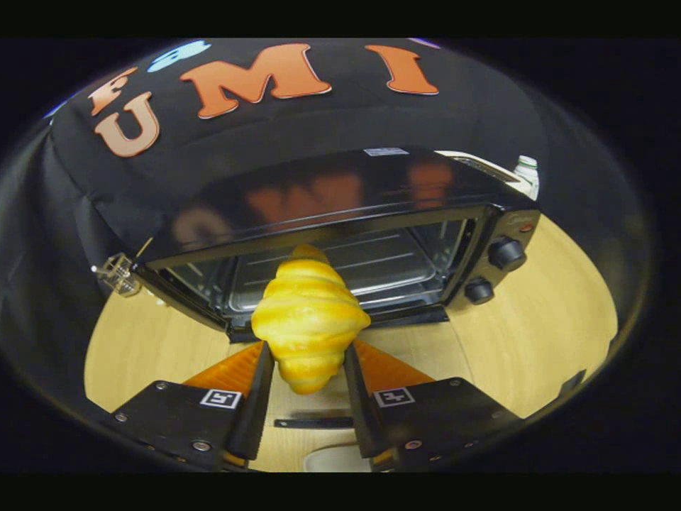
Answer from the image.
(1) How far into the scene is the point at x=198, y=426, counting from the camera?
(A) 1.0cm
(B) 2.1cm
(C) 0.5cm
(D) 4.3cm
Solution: (D)
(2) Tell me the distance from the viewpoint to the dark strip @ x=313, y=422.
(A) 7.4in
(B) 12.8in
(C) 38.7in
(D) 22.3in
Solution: (A)
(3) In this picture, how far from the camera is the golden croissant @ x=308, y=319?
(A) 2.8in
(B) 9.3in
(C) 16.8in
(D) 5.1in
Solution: (D)
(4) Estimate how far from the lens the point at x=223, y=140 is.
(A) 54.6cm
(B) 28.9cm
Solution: (A)
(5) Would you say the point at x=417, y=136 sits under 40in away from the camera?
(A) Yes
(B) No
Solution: (A)
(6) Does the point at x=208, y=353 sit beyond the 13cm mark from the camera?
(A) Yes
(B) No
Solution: (A)
